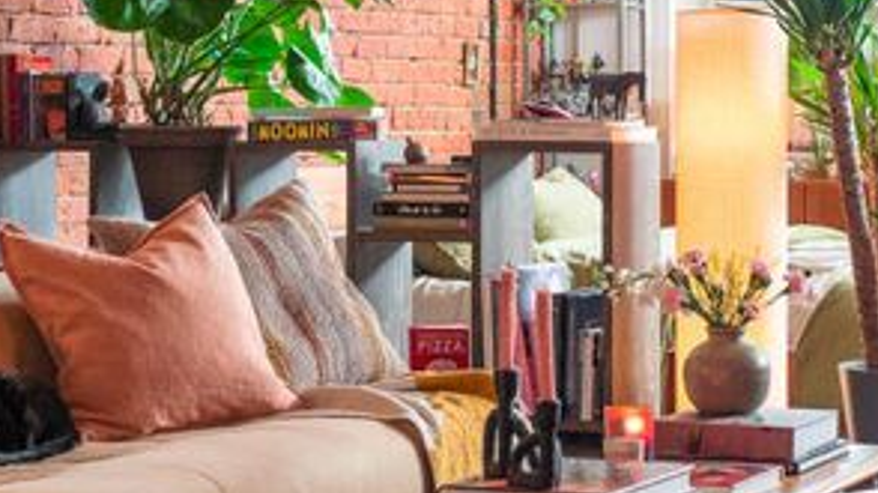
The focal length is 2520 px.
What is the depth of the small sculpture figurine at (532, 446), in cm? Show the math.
Edges: (540, 402), (535, 492)
Actual size ≈ 14.4 cm
Size in pixels = √((540 − 535)² + (492 − 402)²) = 90 px
Distance from the camera = focal length × actual size / size in pixels = 2520 × 14.4 / 90 = 403.2 cm
